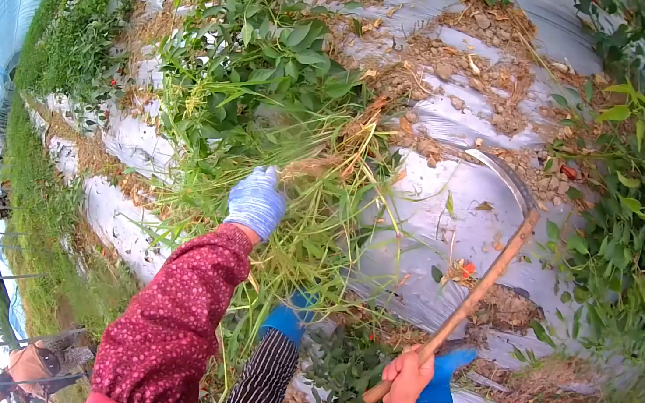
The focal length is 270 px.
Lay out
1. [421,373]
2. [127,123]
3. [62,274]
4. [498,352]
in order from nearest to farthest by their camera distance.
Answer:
[421,373], [498,352], [127,123], [62,274]

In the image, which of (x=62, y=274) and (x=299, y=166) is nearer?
(x=299, y=166)

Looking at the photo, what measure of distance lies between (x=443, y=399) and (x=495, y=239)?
406 millimetres

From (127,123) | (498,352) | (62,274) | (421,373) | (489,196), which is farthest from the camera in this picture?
(62,274)

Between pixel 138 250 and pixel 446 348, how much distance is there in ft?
4.173

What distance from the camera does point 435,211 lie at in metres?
0.556

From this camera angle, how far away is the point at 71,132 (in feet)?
4.894

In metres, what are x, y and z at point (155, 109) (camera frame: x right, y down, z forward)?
(-0.653, -0.380, 0.875)

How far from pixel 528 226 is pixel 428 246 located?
0.229 meters

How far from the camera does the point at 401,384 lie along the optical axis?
33.1cm

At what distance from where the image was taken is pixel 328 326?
0.734 meters

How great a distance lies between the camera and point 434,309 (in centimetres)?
59.7

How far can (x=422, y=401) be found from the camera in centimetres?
47.1

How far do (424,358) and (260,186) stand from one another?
0.375m

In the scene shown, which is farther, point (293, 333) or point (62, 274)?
point (62, 274)

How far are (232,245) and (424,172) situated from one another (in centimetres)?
43.8

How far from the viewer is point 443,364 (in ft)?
1.911

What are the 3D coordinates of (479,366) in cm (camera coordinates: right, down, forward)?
(51.8, 51.0, 63.2)

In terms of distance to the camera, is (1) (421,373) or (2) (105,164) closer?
(1) (421,373)

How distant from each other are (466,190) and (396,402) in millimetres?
440

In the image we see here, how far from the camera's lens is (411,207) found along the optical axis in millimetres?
582

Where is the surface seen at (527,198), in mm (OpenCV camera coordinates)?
(399, -14, 411)

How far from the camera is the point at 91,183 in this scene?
1.235m
